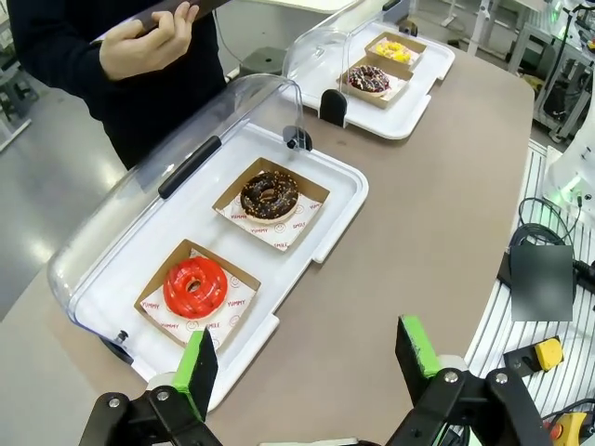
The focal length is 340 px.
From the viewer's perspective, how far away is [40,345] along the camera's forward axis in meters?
0.43

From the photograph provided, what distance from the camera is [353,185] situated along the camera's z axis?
0.55 m

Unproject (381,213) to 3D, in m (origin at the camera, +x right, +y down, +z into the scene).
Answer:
(0.140, -0.023, 0.544)

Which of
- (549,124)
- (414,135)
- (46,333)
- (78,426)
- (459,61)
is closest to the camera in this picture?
(78,426)

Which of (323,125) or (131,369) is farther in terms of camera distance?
(323,125)

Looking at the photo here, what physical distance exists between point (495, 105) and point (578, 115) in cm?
175.0

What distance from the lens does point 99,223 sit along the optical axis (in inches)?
13.74

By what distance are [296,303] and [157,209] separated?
0.29 meters

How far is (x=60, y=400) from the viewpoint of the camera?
38.6cm

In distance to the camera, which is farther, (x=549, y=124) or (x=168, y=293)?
(x=549, y=124)

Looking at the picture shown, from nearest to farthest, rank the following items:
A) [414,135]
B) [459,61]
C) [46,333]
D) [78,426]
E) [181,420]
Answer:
[181,420], [78,426], [46,333], [414,135], [459,61]

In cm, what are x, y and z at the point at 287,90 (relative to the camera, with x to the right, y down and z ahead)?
(-1.3, -19.8, 45.9)

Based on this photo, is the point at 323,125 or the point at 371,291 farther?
the point at 323,125

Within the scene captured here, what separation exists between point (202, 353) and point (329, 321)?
1.156 ft

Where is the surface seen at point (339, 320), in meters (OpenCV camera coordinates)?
(0.060, 0.129, 0.455)

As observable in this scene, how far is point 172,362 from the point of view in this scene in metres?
0.41

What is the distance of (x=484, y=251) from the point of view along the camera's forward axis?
501 mm

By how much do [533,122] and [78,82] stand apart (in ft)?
8.68

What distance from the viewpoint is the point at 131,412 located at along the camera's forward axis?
3.38 inches

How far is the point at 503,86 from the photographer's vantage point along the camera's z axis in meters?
0.74

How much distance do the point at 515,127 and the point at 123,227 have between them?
81.6cm

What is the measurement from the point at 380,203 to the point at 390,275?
0.431 ft

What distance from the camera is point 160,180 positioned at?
36.0cm
